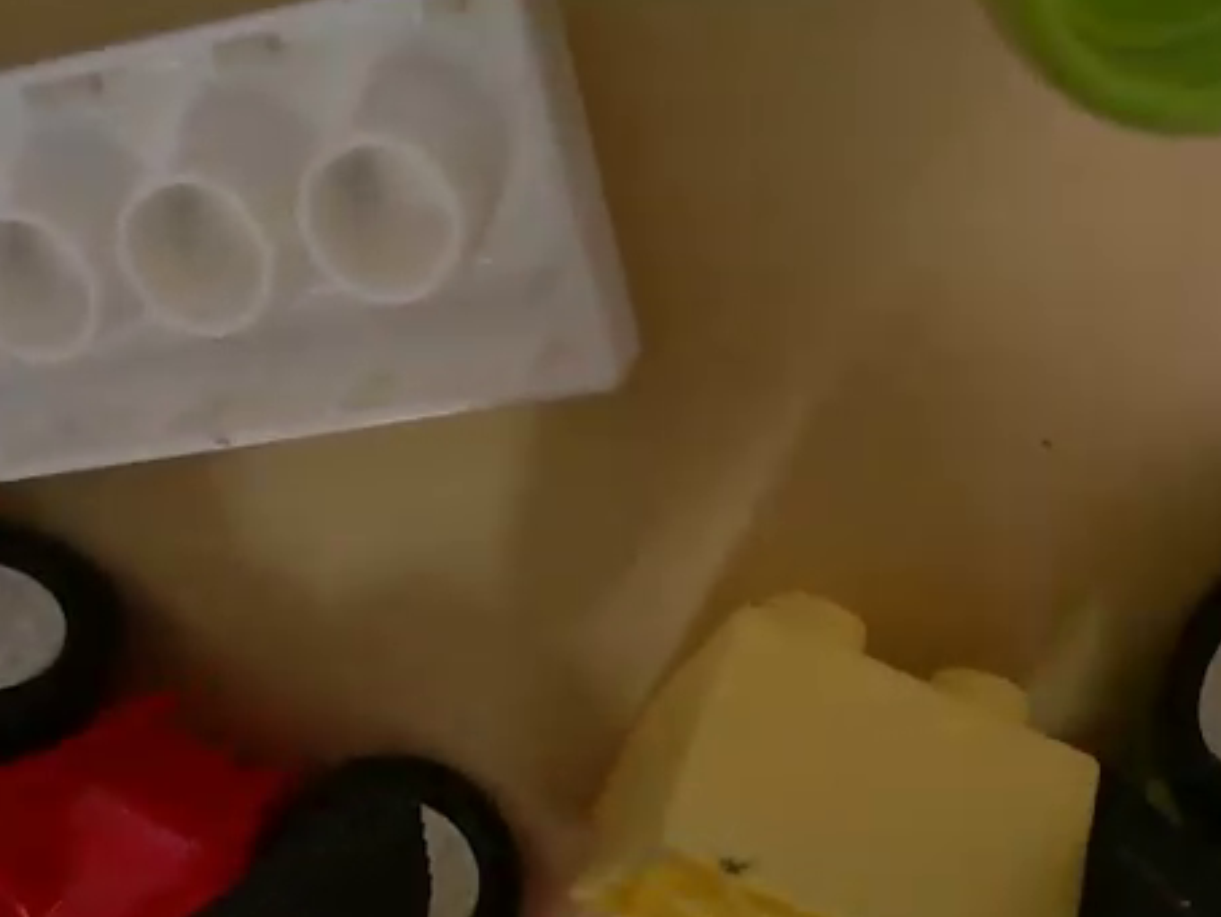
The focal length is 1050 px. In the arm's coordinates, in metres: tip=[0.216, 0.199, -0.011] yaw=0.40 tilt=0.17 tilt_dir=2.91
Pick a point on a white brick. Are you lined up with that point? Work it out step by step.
White brick: at (227, 237)
Going straight down, the gripper lands at: (756, 728)
Gap right in the image ≈ -0.042 m
Gap up in the image ≈ 0.052 m
Image right, in the arm's axes = (cos(yaw), sin(yaw)) = (cos(0.40), sin(0.40)) = (0.921, 0.389)
Image up, in the arm's axes = (-sin(yaw), cos(yaw)) = (-0.389, 0.921)
Move = gap right · image right + gap up · image up = -0.042 · (0.921, 0.389) + 0.052 · (-0.389, 0.921) = (-0.059, 0.032) m
Goal = tip + move = (0.216, 0.199) + (-0.059, 0.032) = (0.157, 0.231) m
Length of the move = √((-0.059)² + 0.032²) = 0.067 m
Lined up (within 0.02 m)? 0.067 ≥ 0.02, so no
